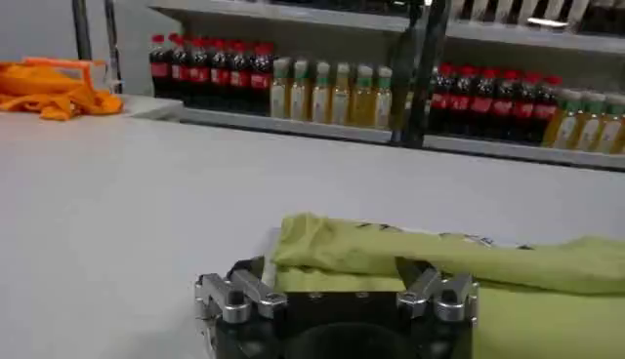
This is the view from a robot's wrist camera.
Q: Point to the folded lime-green T-shirt.
A: x=459, y=259
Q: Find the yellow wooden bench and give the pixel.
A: not in frame
